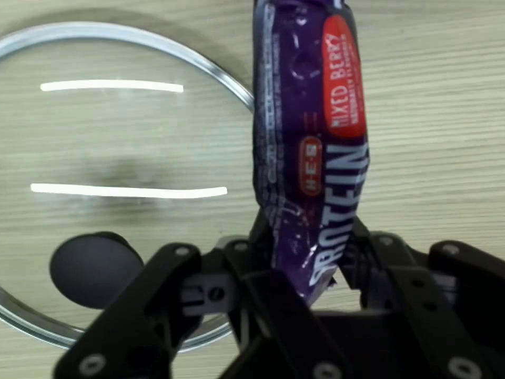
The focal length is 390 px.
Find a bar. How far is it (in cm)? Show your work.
Location: (306, 121)
Edges: (253, 152), (369, 151)
Apparent size = √((369 − 253)² + (152 − 151)²) = 116 px
True size ≈ 3.7 cm
Distance from the camera = focal length × true size / apparent size = 390 × 3.7 / 116 = 12.4 cm
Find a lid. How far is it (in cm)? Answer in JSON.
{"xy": [90, 137], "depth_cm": 27.1}
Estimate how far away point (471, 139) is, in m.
0.279
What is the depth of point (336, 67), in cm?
11.8
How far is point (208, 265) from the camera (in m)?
0.117
